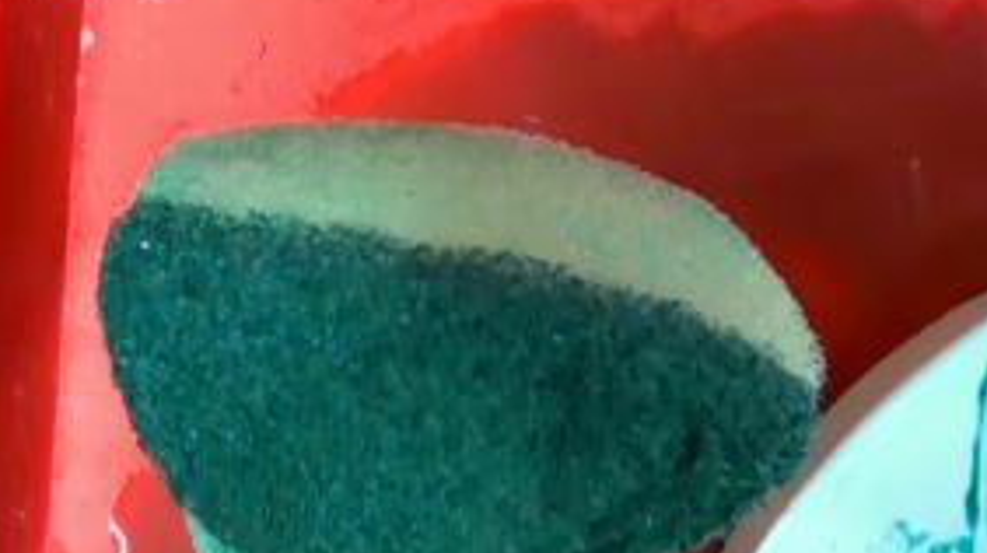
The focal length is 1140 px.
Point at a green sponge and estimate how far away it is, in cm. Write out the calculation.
Pixel: (463, 348)
Endpoints: (182, 506), (797, 464)
Size in pixels = √((797 - 182)² + (506 - 464)²) = 616 px
True size ≈ 4.4 cm
Depth = focal length · true size / size in pixels = 1140 · 4.4 / 616 = 8.1 cm
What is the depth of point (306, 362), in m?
0.077
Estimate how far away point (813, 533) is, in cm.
18.6
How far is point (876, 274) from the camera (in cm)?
18.3
